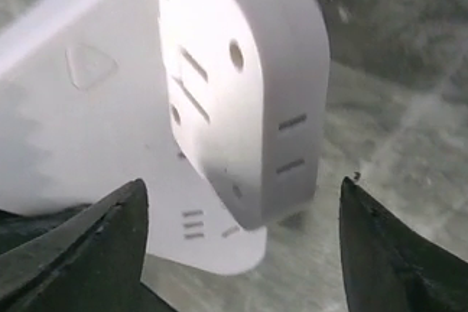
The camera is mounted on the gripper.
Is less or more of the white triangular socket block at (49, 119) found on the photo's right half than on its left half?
less
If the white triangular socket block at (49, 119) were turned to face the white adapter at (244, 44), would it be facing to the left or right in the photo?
right
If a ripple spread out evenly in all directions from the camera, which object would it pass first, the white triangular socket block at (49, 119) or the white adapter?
the white adapter
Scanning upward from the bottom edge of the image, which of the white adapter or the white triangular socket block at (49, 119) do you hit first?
the white triangular socket block
